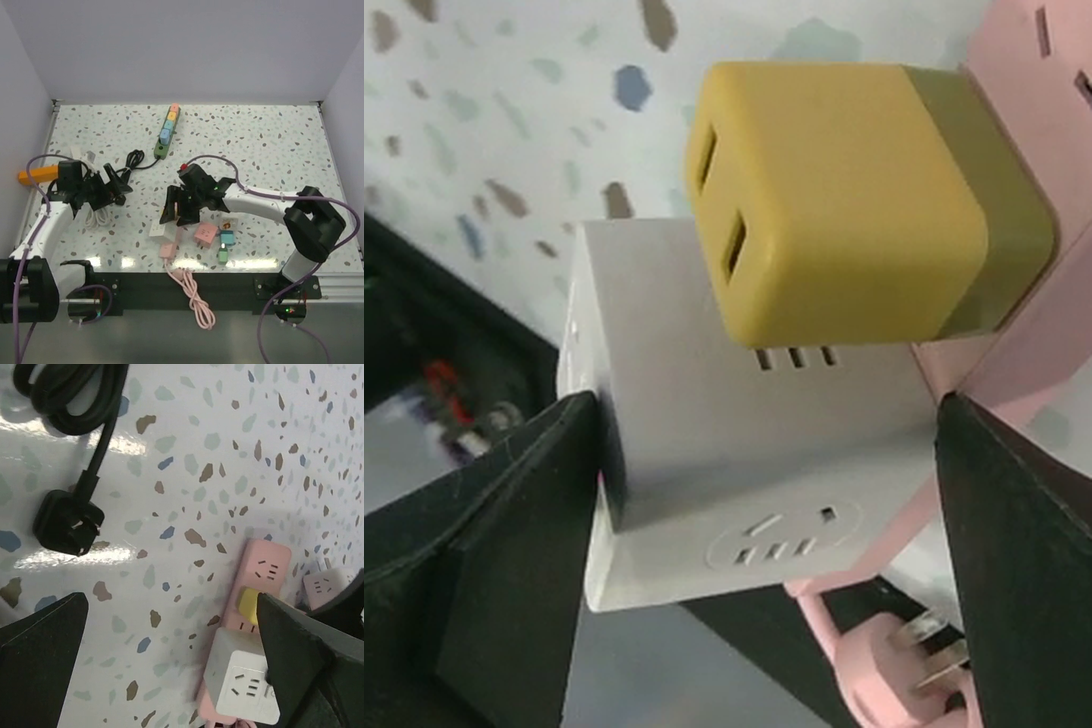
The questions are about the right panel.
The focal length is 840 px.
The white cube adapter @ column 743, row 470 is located 0.7 inches from the end effector's fingertips.
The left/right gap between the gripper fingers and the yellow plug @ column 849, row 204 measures 0.4 inches to the right.
